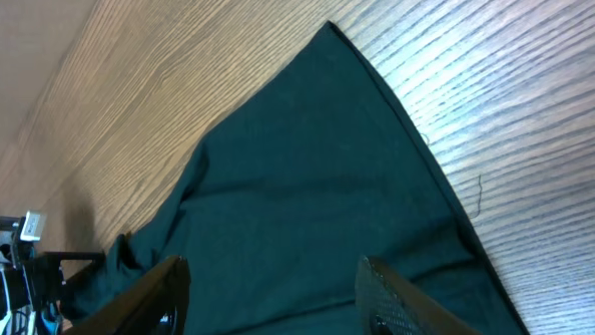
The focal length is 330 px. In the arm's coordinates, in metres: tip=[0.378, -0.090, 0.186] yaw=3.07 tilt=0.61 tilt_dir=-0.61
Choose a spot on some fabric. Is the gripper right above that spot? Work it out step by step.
Fabric: pixel (313, 189)
Spot straight below the gripper: (398, 171)
Error right in the picture ~ -0.074 m
Error up in the picture ~ -0.024 m
Picture right, in the arm's axes = (cos(yaw), sin(yaw)) = (cos(3.07), sin(3.07)) = (-0.997, 0.072)
Picture up, in the arm's axes = (-sin(yaw), cos(yaw)) = (-0.072, -0.997)
Move = error right * picture right + error up * picture up = -0.074 * (-0.997, 0.072) + (-0.024) * (-0.072, -0.997) = (0.076, 0.019) m
New position = tip + move = (0.378, -0.090) + (0.076, 0.019) = (0.454, -0.071) m
Distance to move = sqrt(0.076**2 + 0.019**2) = 0.078 m
Lined up (within 0.02 m)? 0.078 >= 0.02, so no
